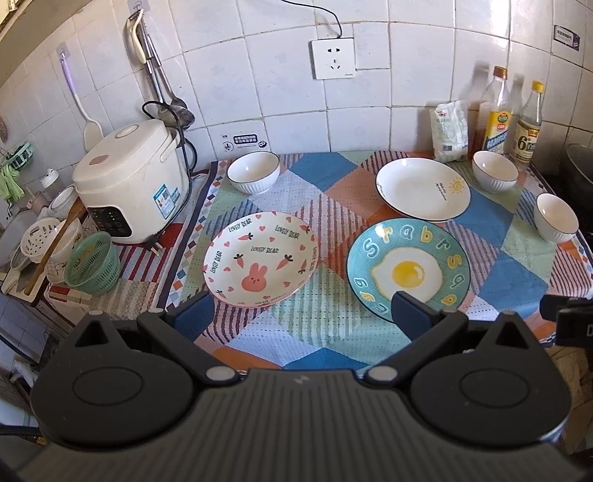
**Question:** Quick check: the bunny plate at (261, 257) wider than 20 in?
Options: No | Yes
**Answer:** No

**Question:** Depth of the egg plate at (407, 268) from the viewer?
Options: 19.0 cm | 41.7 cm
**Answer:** 41.7 cm

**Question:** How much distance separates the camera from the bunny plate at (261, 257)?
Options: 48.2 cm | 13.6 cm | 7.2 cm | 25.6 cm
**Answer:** 48.2 cm

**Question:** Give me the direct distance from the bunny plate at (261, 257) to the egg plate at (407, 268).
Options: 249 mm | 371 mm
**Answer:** 249 mm

